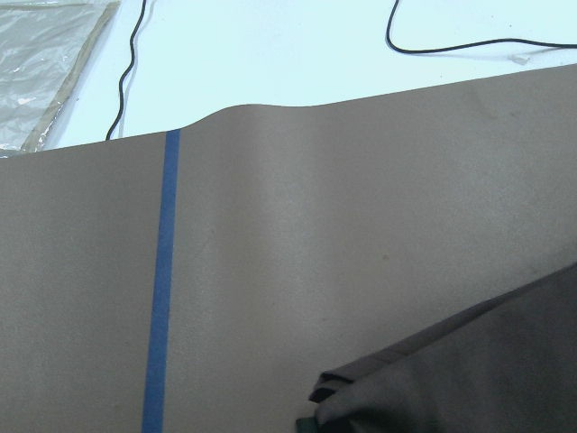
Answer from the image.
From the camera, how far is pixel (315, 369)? 197 mm
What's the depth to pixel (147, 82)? 487 mm
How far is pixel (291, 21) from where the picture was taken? 510 mm
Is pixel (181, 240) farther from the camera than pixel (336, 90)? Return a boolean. false
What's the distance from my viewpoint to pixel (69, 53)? 527 mm
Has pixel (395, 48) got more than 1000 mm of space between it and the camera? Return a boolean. false
